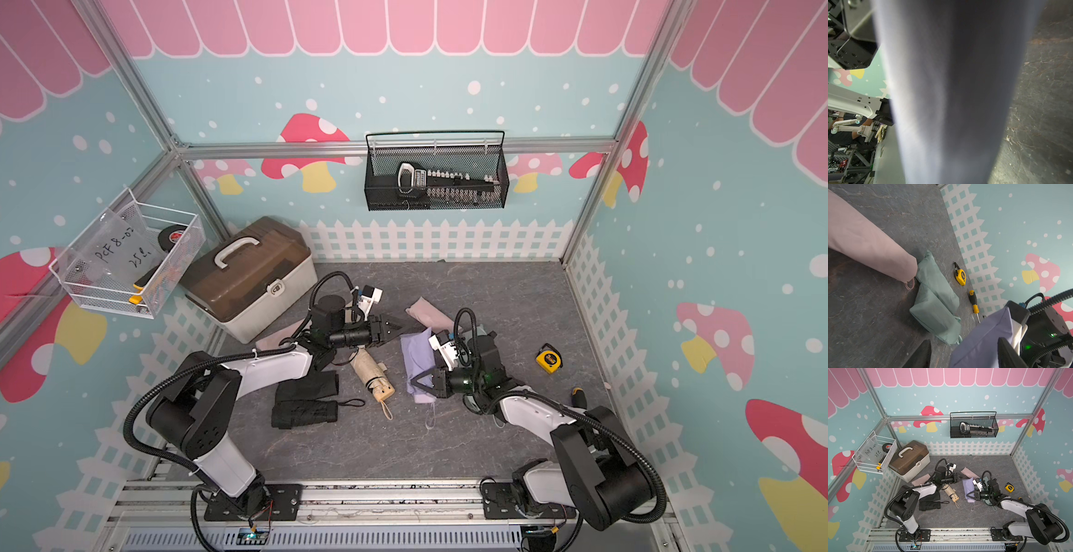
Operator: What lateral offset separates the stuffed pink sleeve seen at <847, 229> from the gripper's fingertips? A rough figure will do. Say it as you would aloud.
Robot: left by one hundred fifty-three millimetres
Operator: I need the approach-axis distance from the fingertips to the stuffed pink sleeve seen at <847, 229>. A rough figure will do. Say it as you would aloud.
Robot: one hundred five millimetres
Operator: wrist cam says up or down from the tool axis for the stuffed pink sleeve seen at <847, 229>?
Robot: up
